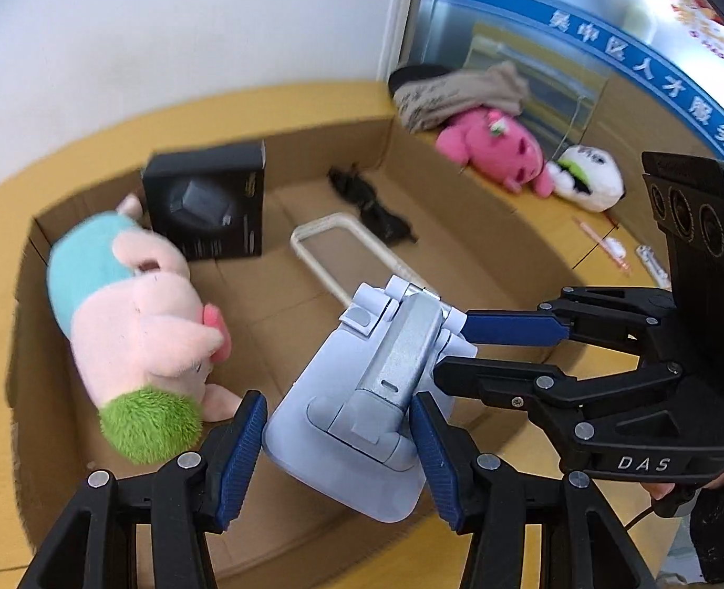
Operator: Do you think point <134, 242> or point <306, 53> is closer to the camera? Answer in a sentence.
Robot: Point <134, 242> sits closer.
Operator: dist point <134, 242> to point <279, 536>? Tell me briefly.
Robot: Approximately 7.9 inches.
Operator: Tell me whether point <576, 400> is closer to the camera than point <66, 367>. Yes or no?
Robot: Yes
